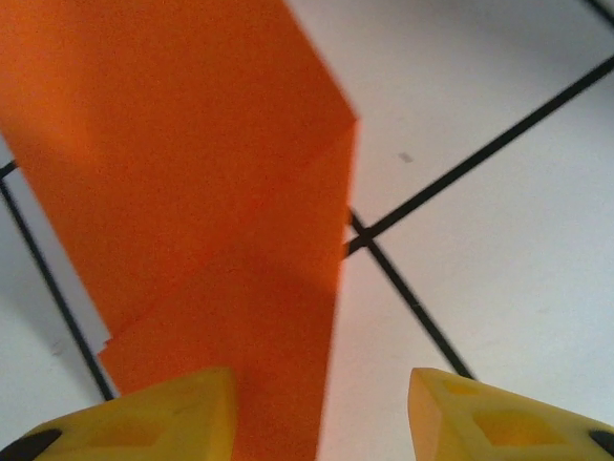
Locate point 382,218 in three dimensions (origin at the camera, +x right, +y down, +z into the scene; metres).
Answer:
(0.024, -0.004, 0.129)

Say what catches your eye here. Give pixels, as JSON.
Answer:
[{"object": "sheet", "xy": [212, 224]}]

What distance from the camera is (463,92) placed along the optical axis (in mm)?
131

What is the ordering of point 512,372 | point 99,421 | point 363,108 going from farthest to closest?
point 363,108 > point 512,372 > point 99,421

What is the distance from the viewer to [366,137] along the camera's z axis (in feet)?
0.441

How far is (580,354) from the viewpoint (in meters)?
0.113

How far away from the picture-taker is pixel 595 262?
4.57 inches

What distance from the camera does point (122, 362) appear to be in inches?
5.36

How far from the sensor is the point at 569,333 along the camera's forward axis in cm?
11.5

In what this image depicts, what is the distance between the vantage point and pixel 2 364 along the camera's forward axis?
0.147 m

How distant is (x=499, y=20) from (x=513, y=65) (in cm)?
1.6

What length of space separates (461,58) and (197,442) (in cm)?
13.0

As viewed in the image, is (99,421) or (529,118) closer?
(99,421)

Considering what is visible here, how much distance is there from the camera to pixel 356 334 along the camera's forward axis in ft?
0.412

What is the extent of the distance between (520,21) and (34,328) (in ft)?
0.636

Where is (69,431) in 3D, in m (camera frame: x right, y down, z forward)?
(-0.037, 0.031, 0.065)

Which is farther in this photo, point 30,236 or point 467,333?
point 30,236

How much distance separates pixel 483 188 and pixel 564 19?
0.196ft
